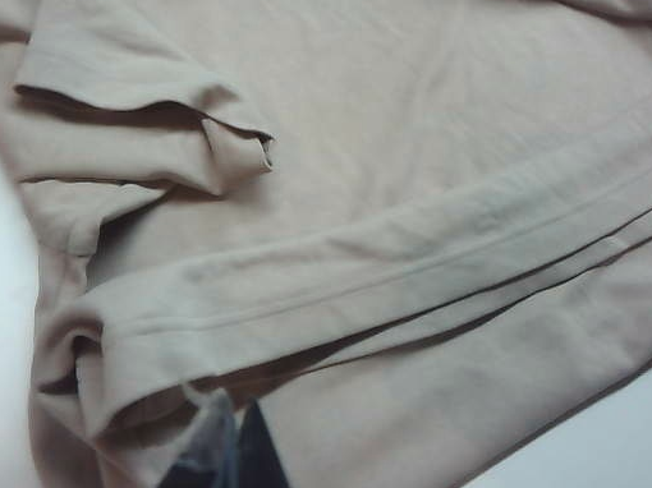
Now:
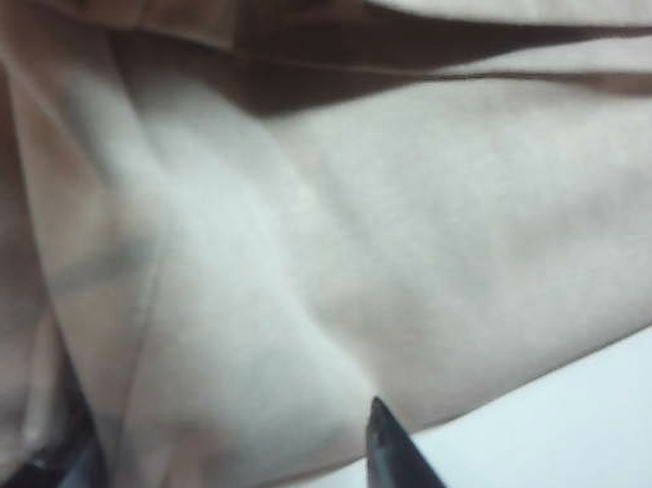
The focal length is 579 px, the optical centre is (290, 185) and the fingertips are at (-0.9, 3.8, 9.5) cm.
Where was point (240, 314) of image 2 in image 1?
out of view
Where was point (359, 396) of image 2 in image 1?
out of view
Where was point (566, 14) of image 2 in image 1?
[358, 326]
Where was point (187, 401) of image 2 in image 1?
out of view
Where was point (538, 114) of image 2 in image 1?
[361, 377]
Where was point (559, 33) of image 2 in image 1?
[360, 334]
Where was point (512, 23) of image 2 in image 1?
[326, 342]
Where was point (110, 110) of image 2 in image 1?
[137, 459]
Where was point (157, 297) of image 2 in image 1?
out of view
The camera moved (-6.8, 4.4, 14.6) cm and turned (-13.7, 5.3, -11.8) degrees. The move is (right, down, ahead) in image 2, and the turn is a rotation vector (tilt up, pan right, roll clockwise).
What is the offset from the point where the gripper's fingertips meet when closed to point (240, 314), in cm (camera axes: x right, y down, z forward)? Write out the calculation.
In image 1: out of view, so can't triangulate
Depth by eye ≈ 10.4 cm
Right of the camera = (x - centre x) × depth / focal length = (240 - 290) × 10.4 / 579 = -0.9 cm
Down from the camera = (y - centre y) × depth / focal length = (314 - 185) × 10.4 / 579 = 2.3 cm
From the fingertips = (right, down, depth) - fingertips = (-0.9, 2.3, 10.4) - (-0.9, 3.8, 9.5) = (0.0, -1.5, 0.9) cm
Would closing now pinch that exact spot? no
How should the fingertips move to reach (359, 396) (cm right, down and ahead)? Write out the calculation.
In image 1: out of view, so can't triangulate
Depth by eye ≈ 11.8 cm
Right of the camera = (x - centre x) × depth / focal length = (359 - 290) × 11.8 / 579 = 1.4 cm
Down from the camera = (y - centre y) × depth / focal length = (396 - 185) × 11.8 / 579 = 4.3 cm
From the fingertips = (right, down, depth) - fingertips = (1.4, 4.3, 11.8) - (-0.9, 3.8, 9.5) = (2.3, 0.5, 2.3) cm
Would closing now pinch that exact spot? no
